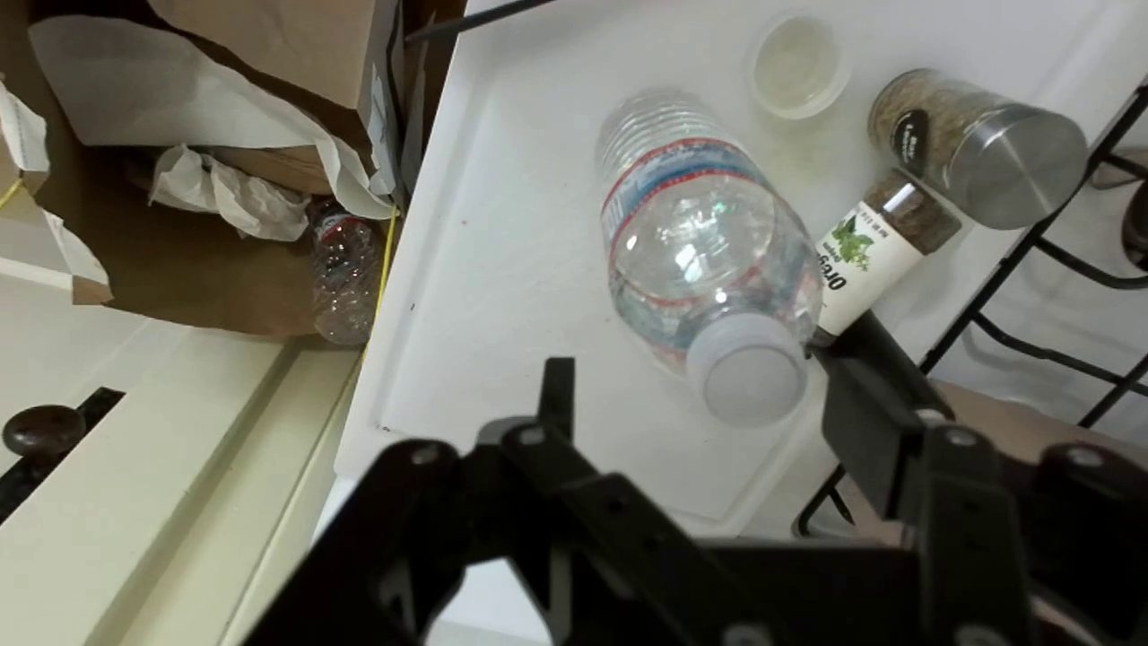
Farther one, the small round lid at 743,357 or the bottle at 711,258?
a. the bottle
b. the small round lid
a. the bottle

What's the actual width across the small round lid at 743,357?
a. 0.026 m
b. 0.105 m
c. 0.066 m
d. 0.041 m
a. 0.026 m

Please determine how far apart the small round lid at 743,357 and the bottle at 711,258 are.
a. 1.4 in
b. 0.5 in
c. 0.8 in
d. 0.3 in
a. 1.4 in

